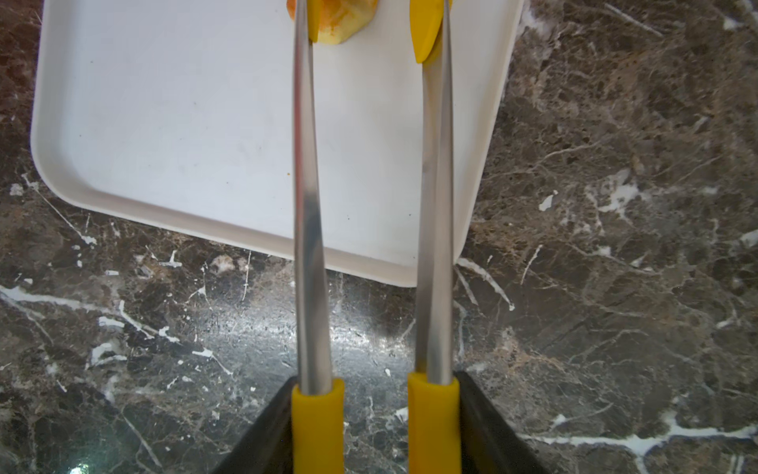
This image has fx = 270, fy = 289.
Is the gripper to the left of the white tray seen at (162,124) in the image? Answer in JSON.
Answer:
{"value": false}
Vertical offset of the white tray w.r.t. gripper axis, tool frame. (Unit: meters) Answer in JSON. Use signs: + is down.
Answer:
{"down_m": -0.072}
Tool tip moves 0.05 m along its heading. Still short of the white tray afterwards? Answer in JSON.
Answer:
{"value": true}
